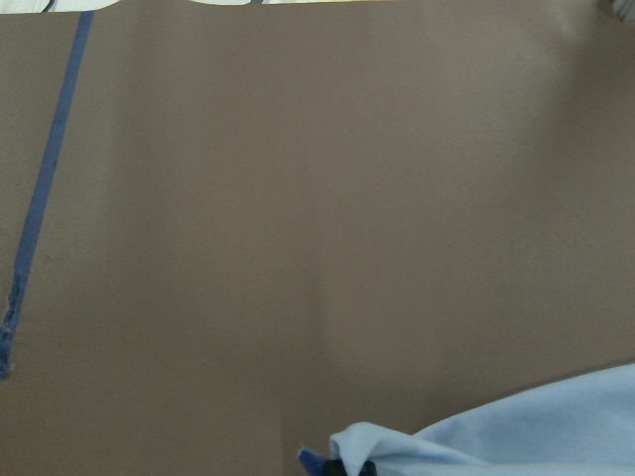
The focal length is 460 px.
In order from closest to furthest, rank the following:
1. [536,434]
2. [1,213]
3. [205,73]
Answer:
1. [536,434]
2. [1,213]
3. [205,73]

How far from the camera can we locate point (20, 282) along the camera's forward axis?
0.253 meters

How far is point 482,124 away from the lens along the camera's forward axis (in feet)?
0.933

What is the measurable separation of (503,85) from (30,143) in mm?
302

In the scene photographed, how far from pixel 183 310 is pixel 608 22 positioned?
0.335 metres

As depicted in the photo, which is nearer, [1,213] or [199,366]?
[199,366]

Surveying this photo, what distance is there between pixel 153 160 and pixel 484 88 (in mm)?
213

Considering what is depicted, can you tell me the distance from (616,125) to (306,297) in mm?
217

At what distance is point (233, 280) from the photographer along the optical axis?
0.819ft

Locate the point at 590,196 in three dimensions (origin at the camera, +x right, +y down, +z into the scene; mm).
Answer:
(156, -25, 263)

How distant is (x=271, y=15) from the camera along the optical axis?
32.5cm

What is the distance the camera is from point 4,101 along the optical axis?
30.2cm

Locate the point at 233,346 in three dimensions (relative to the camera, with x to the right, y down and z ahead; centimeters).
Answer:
(-4.3, 5.4, 23.6)

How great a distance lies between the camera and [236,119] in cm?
29.1

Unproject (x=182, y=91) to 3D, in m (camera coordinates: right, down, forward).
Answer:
(-0.088, -0.097, 0.300)

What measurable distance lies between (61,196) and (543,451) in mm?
290

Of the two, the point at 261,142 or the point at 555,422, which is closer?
the point at 555,422

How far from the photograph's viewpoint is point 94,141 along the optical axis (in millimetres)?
287

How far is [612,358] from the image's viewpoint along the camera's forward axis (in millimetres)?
228

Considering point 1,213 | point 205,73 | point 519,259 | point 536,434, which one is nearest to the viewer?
point 536,434

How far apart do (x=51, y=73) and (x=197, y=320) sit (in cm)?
20.6

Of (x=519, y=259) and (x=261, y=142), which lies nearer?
(x=519, y=259)

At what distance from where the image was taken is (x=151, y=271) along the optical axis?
0.253 metres
